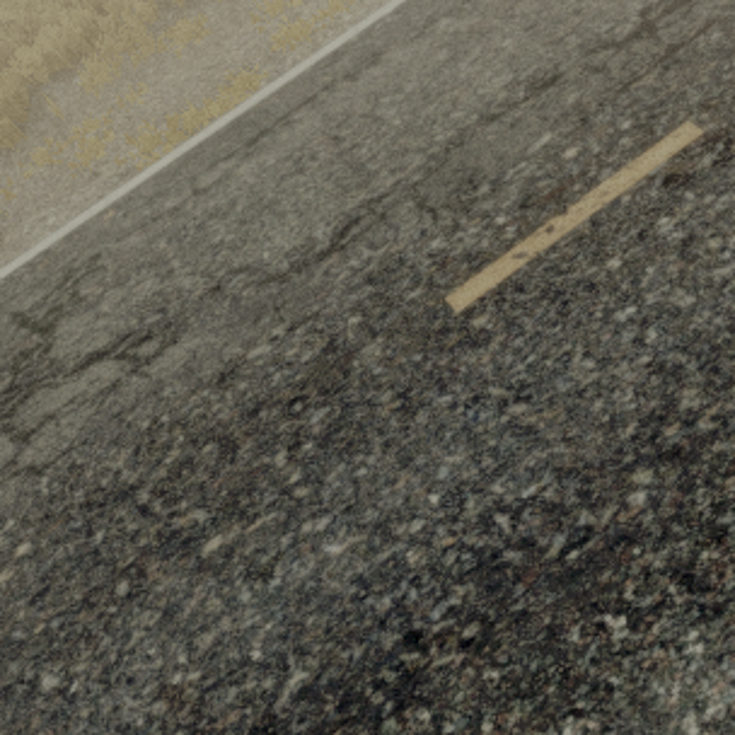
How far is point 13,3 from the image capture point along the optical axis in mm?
10391

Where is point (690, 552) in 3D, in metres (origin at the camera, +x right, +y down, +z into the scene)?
(1.77, 1.00, 4.06)

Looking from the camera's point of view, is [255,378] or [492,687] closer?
[492,687]

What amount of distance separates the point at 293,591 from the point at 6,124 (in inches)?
272

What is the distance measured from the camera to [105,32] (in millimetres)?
9563

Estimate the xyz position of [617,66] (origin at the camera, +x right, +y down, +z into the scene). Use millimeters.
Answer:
(2024, -2419, 5975)

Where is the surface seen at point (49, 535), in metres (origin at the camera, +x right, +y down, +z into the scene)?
(-2.22, 1.18, 5.79)

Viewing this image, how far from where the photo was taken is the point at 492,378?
5020 millimetres

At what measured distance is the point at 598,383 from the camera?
4.71m

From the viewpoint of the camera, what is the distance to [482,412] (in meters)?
4.93

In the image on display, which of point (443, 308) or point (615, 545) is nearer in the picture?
point (615, 545)

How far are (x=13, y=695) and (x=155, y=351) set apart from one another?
2.53 m

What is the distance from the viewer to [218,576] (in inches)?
200

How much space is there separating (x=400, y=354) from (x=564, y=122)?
90.9 inches

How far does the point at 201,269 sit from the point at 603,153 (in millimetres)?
3392

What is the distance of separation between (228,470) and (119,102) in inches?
205

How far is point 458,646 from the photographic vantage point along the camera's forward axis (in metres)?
4.31

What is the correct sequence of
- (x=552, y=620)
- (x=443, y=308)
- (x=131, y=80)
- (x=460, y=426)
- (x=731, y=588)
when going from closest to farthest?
(x=731, y=588) < (x=552, y=620) < (x=460, y=426) < (x=443, y=308) < (x=131, y=80)

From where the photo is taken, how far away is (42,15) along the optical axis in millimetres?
10249

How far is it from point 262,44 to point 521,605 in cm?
672

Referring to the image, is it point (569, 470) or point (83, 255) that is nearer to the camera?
point (569, 470)

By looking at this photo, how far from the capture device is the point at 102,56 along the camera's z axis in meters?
9.43

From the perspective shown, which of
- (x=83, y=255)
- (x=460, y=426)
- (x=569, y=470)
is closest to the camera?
(x=569, y=470)
